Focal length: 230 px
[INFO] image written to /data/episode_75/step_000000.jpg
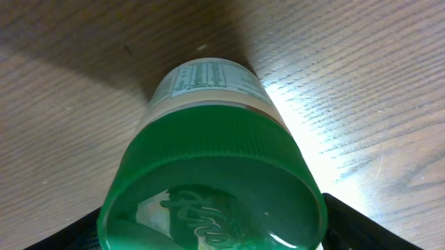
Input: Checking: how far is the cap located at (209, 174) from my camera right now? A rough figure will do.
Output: Maybe 59 mm.
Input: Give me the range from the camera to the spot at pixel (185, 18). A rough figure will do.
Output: Its depth is about 109 mm.
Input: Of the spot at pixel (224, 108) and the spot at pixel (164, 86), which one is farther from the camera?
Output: Probably the spot at pixel (164, 86).
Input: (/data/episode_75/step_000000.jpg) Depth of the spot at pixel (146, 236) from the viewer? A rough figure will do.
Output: The camera is 67 mm from the spot at pixel (146, 236).
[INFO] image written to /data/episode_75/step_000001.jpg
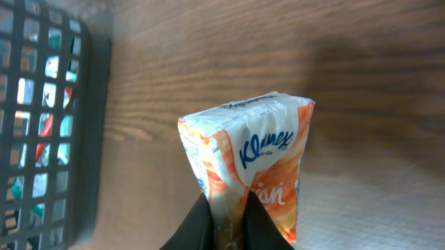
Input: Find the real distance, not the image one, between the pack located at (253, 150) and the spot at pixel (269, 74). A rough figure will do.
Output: Approximately 116 mm.
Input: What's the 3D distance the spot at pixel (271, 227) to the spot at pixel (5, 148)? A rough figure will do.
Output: The distance is about 301 mm.
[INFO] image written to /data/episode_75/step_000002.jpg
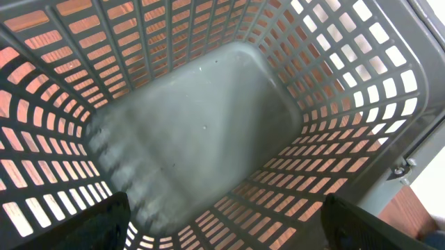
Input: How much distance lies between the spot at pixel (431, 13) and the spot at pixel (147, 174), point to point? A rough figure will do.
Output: Best guess: 375 mm.
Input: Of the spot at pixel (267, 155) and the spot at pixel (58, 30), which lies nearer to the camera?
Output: The spot at pixel (58, 30) sits closer.
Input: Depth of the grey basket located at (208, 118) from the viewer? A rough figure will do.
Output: Somewhere near 370 mm.
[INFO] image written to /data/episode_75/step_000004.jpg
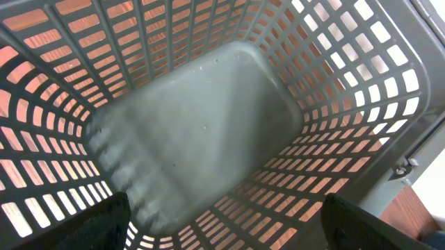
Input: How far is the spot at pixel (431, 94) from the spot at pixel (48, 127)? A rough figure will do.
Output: Somewhere around 400 mm.
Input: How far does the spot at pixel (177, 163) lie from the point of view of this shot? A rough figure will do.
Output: 345 mm or so.
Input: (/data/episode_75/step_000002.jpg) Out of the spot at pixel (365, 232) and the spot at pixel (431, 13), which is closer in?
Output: I'd say the spot at pixel (365, 232).
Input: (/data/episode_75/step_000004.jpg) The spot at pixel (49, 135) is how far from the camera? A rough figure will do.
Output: Its depth is about 241 mm.
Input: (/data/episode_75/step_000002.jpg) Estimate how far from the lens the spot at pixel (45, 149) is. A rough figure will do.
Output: Looks like 226 mm.
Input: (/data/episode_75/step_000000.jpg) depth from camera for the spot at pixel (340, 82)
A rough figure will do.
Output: That's 133 mm.
